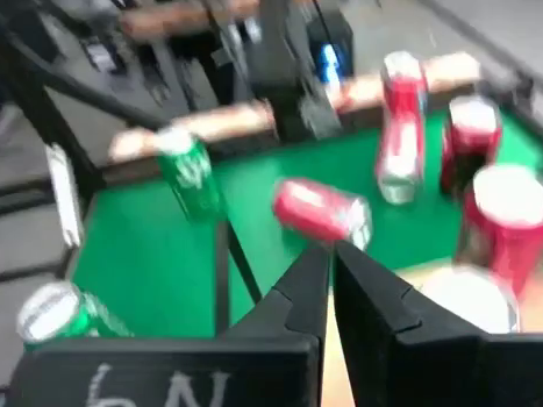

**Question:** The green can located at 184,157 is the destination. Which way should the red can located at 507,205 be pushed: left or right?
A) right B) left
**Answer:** B)

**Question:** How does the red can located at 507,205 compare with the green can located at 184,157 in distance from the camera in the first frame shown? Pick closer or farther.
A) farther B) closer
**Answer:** B)

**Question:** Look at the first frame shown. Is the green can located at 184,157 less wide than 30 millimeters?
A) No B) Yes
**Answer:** A)

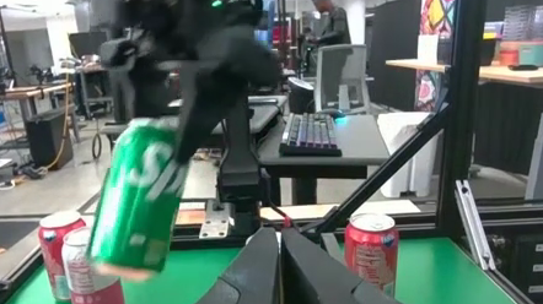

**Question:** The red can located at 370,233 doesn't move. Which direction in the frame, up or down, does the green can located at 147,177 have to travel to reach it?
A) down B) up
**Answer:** A)

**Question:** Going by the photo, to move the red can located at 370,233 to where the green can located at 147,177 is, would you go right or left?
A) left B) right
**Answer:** A)

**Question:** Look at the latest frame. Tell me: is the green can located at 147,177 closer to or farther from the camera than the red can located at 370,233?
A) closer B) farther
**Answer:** A)

